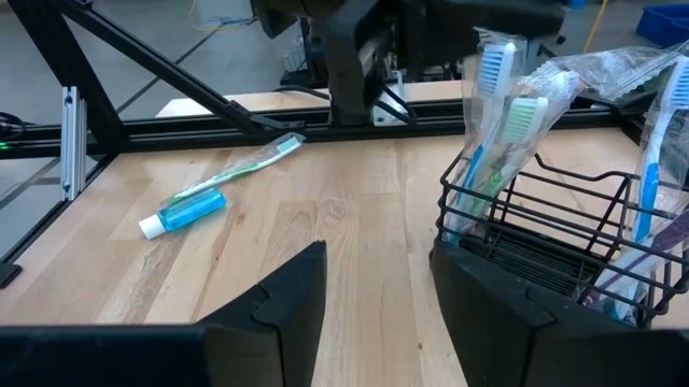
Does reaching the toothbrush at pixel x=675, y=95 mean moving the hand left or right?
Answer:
Right.
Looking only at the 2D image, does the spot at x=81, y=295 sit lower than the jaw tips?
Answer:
Yes.
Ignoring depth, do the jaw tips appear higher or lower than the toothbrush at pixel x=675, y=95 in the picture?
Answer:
Lower.
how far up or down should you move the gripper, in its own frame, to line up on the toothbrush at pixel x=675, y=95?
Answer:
Up 3.9 cm.
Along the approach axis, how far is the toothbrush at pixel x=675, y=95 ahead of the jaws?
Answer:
12.2 cm.
